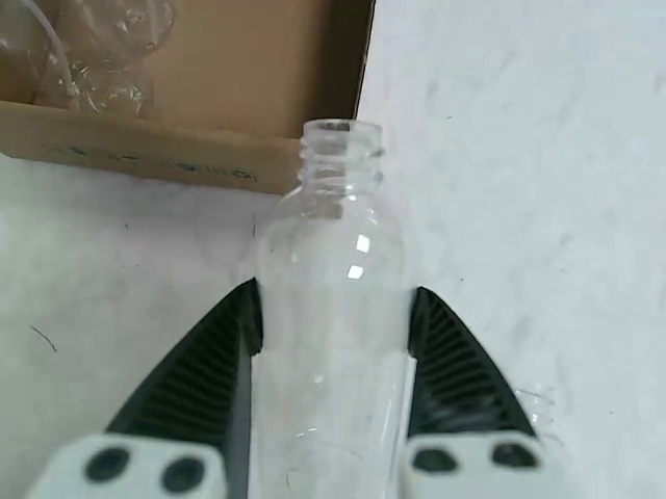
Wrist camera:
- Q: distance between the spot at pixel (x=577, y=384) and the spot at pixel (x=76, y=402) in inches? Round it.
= 8
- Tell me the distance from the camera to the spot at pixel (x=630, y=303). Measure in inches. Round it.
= 8
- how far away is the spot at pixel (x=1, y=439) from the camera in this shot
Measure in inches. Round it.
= 7
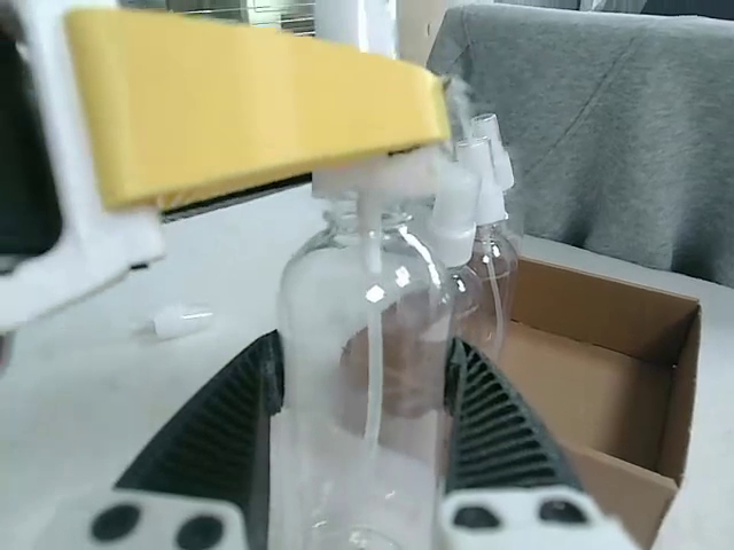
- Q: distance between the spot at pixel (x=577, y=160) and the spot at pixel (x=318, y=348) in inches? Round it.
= 16
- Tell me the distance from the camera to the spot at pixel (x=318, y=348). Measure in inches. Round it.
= 5
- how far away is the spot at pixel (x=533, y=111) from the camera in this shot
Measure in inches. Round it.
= 18
